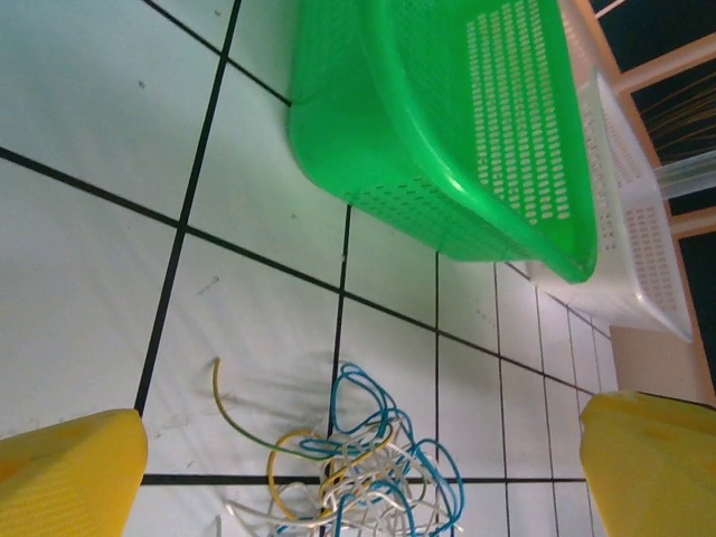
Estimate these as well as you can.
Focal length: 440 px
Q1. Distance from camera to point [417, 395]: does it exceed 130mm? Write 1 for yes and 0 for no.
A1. 1

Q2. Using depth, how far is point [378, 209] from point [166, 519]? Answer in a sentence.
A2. The 3D distance between point [378, 209] and point [166, 519] comes to 184mm.

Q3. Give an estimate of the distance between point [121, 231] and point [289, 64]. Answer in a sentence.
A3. As the crow flies, point [121, 231] to point [289, 64] is 152mm.

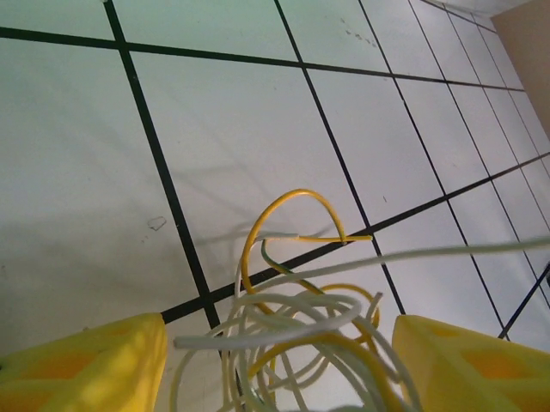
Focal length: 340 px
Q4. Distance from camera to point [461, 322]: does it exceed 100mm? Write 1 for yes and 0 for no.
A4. 1

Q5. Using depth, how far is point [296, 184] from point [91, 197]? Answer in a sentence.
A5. The 3D distance between point [296, 184] and point [91, 197] comes to 87mm.

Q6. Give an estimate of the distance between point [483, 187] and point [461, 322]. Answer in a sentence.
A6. As the crow flies, point [483, 187] to point [461, 322] is 141mm.

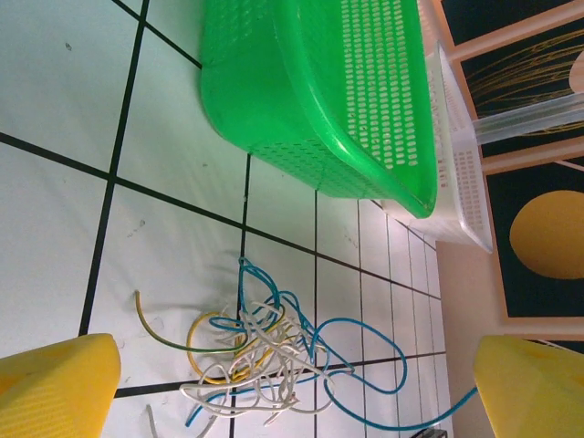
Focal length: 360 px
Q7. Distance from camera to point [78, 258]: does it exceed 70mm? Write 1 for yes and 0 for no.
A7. 1

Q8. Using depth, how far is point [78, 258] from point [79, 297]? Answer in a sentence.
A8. The 3D distance between point [78, 258] and point [79, 297] comes to 17mm.

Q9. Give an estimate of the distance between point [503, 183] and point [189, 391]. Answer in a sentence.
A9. As the crow flies, point [503, 183] to point [189, 391] is 798mm.

